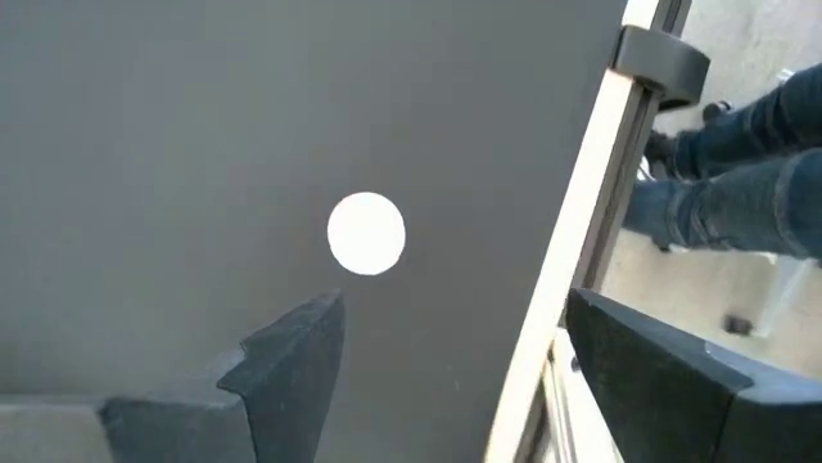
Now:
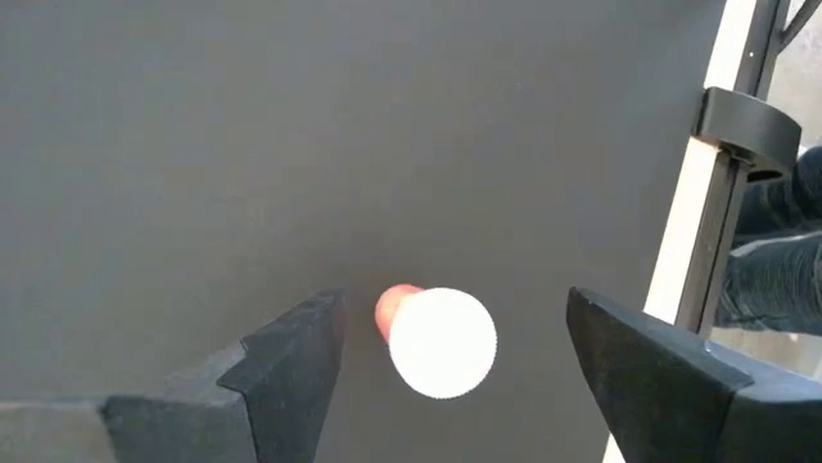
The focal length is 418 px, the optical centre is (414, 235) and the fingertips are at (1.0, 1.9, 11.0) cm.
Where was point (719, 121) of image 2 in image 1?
[634, 57]
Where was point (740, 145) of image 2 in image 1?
[652, 79]
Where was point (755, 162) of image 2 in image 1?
[665, 93]
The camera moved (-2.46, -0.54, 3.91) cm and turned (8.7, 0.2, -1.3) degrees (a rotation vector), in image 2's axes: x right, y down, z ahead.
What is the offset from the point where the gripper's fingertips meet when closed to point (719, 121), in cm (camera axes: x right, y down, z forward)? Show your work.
Same point in image 1: (634, 57)
Lens distortion: small
With the camera's turn undone = (634, 57) rotated by (-8.7, -0.2, 1.3) degrees = (624, 133)
Disparity in x = 624 - 719 = -95 px
Pixels from centre = 624 - 414 = 210 px
Depth = (focal length × move right - pixels from centre × move ahead) / disparity = (418 × (-2.46) - 210 × 3.91) / (-95) = (-1028.28 - 821.1) / (-95) = -1849.38 / (-95) = 19.5 cm
Right of the camera ≈ 14.5 cm
Down from the camera ≈ -5.4 cm
From the fingertips = (right, down, depth) - fingertips = (14.5, -5.4, 19.5) - (1.0, 1.9, 11.0) = (13.5, -7.3, 8.5) cm
Is that point where the fingertips would close? no
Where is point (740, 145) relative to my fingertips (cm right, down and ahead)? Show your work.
Same point in image 1: (652, 79)
Lens distortion: small
With the camera's turn undone = (652, 79) rotated by (-8.7, -0.2, 1.3) degrees = (643, 153)
Disparity in x = 643 - 740 = -97 px
Pixels from centre = 643 - 414 = 229 px
Depth = (focal length × move right - pixels from centre × move ahead) / disparity = (418 × (-2.46) - 229 × 3.91) / (-97) = (-1028.28 - 895.39) / (-97) = -1923.67 / (-97) = 19.8 cm
Right of the camera ≈ 15.7 cm
Down from the camera ≈ -4.3 cm
From the fingertips = (right, down, depth) - fingertips = (15.7, -4.3, 19.8) - (1.0, 1.9, 11.0) = (14.7, -6.2, 8.8) cm
Is that point where the fingertips would close? no
